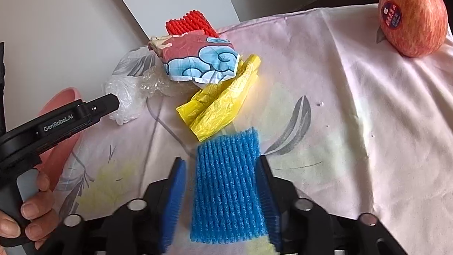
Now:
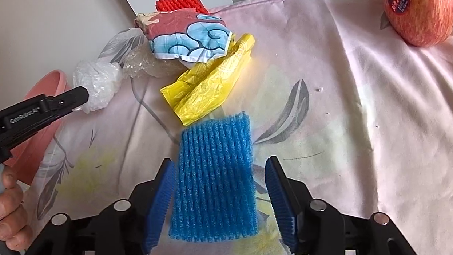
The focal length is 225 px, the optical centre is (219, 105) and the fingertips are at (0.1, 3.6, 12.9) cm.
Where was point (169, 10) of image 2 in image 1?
[179, 32]
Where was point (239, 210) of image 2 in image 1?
[252, 214]
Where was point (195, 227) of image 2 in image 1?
[214, 230]
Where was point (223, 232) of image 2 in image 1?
[238, 234]
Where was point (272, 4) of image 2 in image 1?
[275, 23]
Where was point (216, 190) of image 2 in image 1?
[230, 197]
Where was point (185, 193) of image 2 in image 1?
[203, 201]
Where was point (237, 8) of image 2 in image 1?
[242, 28]
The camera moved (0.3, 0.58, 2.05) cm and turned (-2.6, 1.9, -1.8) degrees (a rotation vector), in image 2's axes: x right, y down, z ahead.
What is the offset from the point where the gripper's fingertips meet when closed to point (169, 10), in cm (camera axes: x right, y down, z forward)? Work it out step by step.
Match in image 1: (179, 32)
Lens distortion: small
Corrected for the turn = (179, 32) rotated by (2.6, -1.9, 1.8) degrees = (173, 19)
Shift in y = 19 - 10 = 9 px, too small to triangulate
Depth ~ 26.6 cm
Right of the camera ~ -6.5 cm
Down from the camera ~ -12.2 cm
From the fingertips = (right, down, depth) - fingertips = (-6.5, -12.2, 26.6) - (0.1, 3.6, 12.9) = (-6.6, -15.8, 13.7) cm
Between the fingers? no
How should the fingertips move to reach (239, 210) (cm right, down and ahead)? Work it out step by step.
Match in image 1: (252, 214)
Lens distortion: too large to triangulate
Depth ~ 12.6 cm
Right of the camera ~ 1.2 cm
Down from the camera ~ 6.4 cm
From the fingertips = (right, down, depth) - fingertips = (1.2, 6.4, 12.6) - (0.1, 3.6, 12.9) = (1.1, 2.8, -0.3) cm
Between the fingers? no
